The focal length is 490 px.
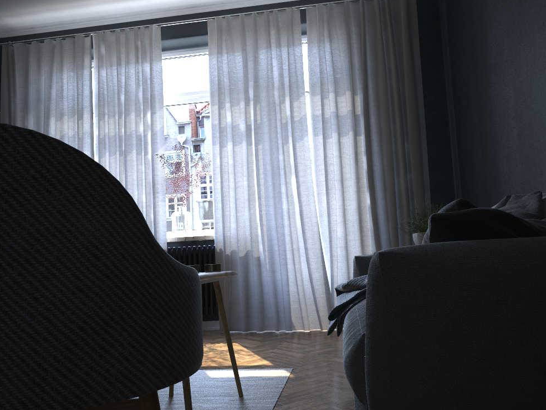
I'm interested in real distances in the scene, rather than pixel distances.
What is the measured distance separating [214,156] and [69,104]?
1.51 meters

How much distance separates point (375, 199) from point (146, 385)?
336cm

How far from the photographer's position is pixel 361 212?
4.04m

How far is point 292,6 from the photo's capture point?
4.55 m

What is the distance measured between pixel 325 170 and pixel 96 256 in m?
3.41

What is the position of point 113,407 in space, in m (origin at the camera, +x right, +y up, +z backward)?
(-0.32, -0.40, -0.98)

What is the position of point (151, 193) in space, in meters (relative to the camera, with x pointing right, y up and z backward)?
(-1.08, 0.10, -4.38)

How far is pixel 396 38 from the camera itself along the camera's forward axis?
4.22 metres

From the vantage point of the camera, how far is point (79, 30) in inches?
191

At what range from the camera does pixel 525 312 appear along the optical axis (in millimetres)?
791

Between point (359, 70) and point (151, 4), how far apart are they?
2.03m

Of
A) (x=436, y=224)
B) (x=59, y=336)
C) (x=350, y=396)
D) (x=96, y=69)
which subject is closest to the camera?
(x=59, y=336)

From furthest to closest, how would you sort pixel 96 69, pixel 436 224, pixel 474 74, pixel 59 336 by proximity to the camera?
pixel 96 69
pixel 474 74
pixel 436 224
pixel 59 336

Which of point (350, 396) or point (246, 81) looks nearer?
point (350, 396)

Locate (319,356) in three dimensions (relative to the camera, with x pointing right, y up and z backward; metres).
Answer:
(0.28, -0.90, -2.92)

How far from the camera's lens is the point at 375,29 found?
4227mm

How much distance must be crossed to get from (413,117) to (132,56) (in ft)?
8.47

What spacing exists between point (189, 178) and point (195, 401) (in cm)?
293

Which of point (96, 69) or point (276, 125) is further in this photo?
point (96, 69)

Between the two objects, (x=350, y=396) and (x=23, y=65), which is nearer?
(x=350, y=396)

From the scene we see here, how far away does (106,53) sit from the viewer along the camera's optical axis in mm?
4539

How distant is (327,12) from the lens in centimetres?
431

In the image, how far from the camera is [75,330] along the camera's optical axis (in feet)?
2.60
